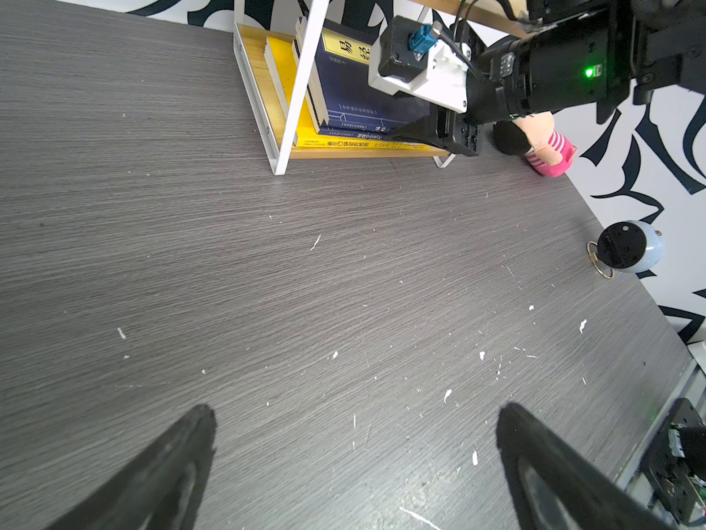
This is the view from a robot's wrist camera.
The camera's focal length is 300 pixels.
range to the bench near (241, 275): 28.9 centimetres.
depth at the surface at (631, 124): 62.7 centimetres.
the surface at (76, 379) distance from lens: 21.4 centimetres.
